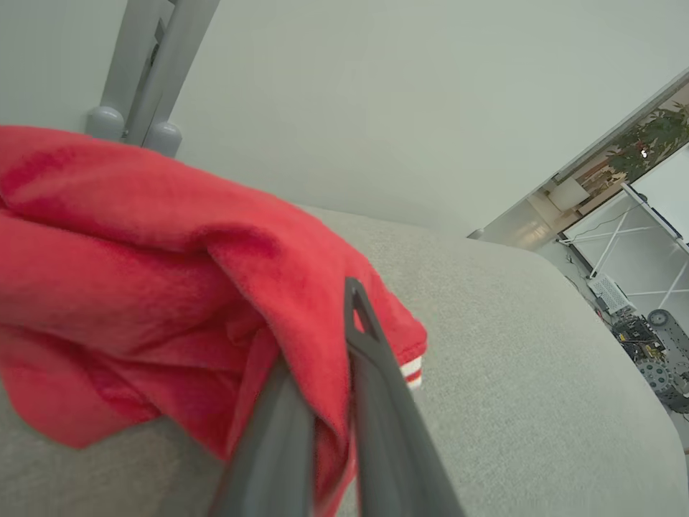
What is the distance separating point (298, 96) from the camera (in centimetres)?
49.2

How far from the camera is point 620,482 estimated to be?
0.356 metres

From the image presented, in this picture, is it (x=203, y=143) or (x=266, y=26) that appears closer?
(x=266, y=26)

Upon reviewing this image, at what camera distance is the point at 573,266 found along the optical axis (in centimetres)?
331.2

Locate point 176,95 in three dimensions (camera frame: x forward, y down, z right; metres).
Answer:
(0.422, -0.202, -0.208)

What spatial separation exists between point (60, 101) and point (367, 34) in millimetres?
380

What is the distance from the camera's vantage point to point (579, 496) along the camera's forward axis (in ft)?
0.964

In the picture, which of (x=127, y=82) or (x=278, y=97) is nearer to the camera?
(x=127, y=82)

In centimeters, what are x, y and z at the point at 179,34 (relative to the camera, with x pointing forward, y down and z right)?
(37.2, -24.8, -18.2)

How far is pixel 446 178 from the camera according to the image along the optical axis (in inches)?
31.98

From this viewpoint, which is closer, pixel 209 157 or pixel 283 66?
pixel 283 66

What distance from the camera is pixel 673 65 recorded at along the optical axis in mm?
807

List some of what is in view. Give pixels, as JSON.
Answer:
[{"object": "red garment", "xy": [135, 273]}, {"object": "seat", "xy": [545, 359]}]

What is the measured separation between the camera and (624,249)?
3.177 meters

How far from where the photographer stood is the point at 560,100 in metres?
0.743

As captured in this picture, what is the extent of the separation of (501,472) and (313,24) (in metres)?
0.488

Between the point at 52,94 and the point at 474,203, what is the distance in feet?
2.962

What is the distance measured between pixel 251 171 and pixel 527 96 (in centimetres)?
54.6
